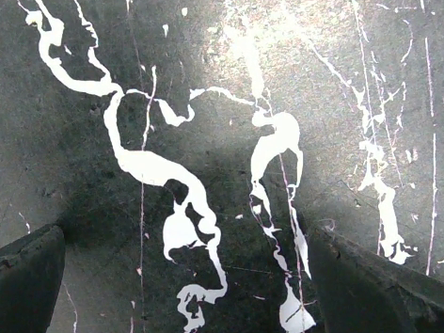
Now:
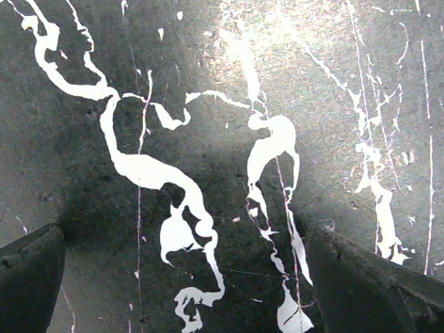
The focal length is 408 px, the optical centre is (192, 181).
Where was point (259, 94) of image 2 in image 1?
[263, 91]
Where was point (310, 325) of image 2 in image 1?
[312, 322]
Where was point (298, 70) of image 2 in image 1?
[302, 67]
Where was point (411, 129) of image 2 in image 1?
[415, 127]
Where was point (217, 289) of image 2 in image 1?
[220, 286]
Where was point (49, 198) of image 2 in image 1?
[52, 195]
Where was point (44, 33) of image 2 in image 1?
[49, 28]
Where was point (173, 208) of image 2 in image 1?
[176, 205]
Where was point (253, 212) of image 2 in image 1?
[256, 209]
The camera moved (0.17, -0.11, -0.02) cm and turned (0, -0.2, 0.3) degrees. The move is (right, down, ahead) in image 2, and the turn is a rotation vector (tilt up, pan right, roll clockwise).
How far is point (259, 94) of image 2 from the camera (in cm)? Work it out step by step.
Same point in image 1: (263, 91)
Lens distortion: small
Corrected for the turn = (263, 91) rotated by (0, 0.2, -0.3) degrees = (264, 91)
Parallax in x = 264 - 259 = 5 px, too small to triangulate
Depth: about 14.1 cm
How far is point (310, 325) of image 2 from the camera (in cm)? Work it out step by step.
Same point in image 1: (312, 322)
Lens distortion: small
Corrected for the turn = (312, 322) rotated by (0, 0.2, -0.3) degrees = (314, 322)
Parallax in x = 314 - 310 = 4 px, too small to triangulate
Depth: about 17.0 cm
